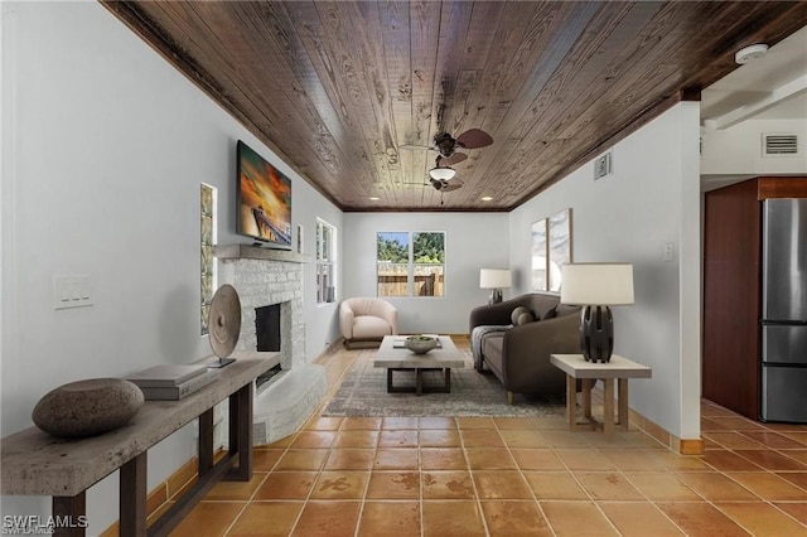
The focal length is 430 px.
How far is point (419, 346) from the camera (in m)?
4.25
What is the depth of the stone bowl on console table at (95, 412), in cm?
132.0
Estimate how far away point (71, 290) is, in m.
1.64
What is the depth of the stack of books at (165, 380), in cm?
178.1
